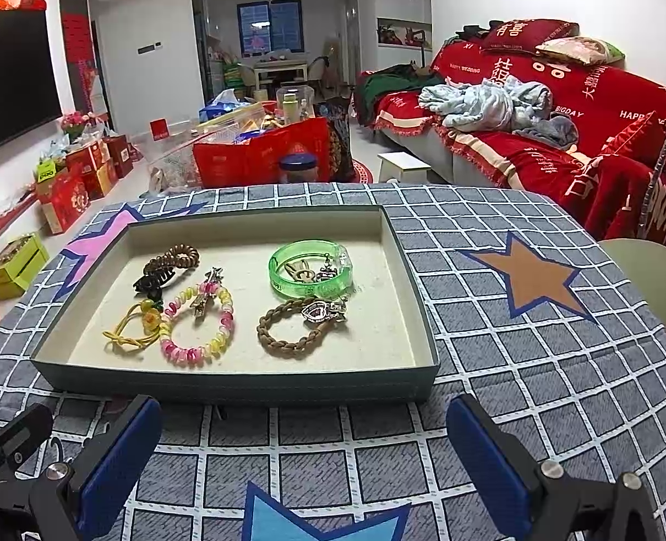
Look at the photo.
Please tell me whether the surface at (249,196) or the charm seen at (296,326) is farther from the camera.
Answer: Probably the surface at (249,196).
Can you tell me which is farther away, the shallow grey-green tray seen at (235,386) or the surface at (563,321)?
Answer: I'd go with the surface at (563,321).
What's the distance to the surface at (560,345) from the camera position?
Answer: Maybe 23.2 cm.
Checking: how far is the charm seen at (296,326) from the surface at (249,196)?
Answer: 27.2 cm
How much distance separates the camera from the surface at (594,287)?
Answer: I'd say 29.6 cm.
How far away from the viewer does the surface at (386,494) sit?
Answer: 15.0 cm.
